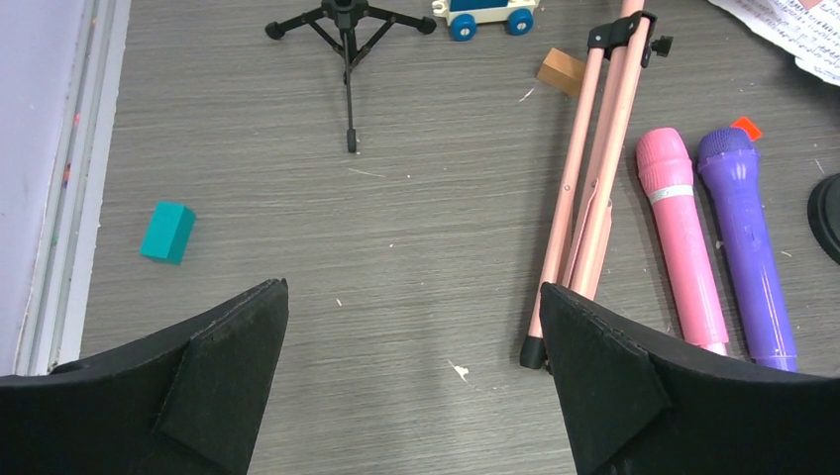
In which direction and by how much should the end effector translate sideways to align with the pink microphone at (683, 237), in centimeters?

For the pink microphone at (683, 237): 23.8cm right.

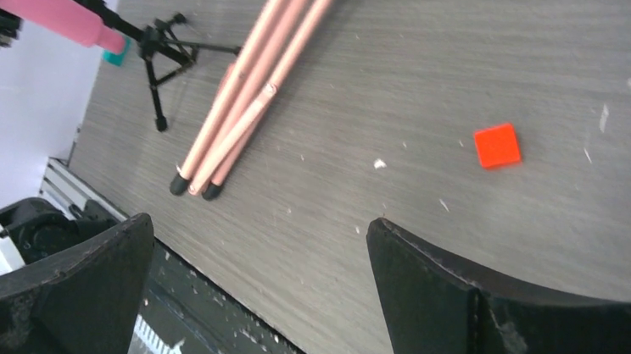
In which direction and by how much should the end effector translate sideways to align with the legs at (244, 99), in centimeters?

For the legs at (244, 99): 1.9cm left.

